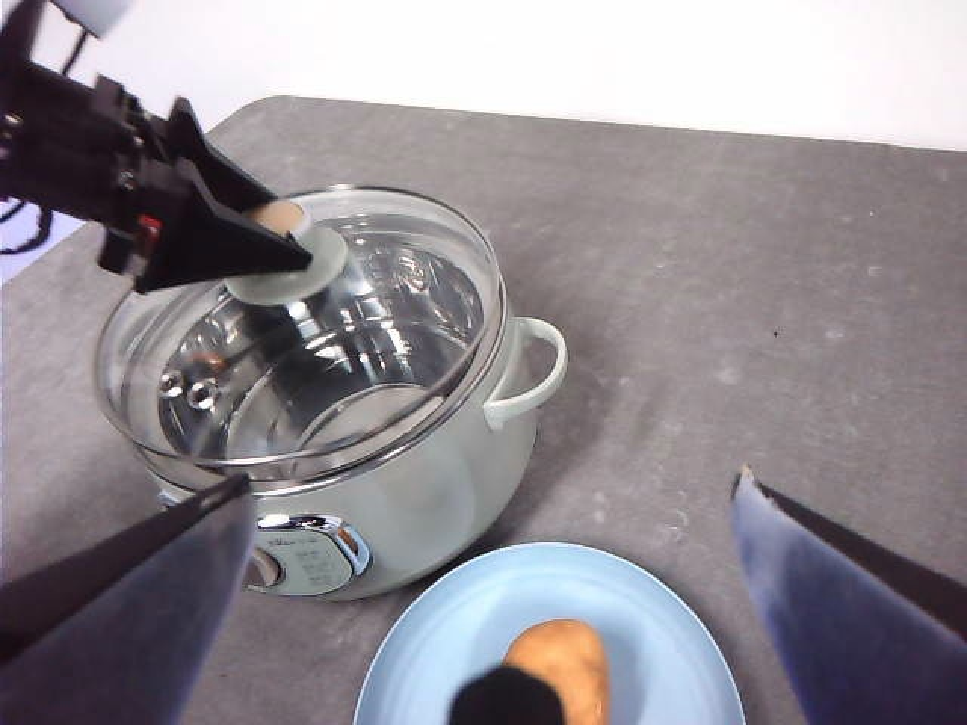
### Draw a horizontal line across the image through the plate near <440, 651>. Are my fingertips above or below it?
Above.

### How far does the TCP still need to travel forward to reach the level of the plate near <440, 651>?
19.4 cm.

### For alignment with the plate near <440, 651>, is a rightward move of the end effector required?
No.

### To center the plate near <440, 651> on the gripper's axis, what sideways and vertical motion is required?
Left: 3.2 cm, down: 22.9 cm.

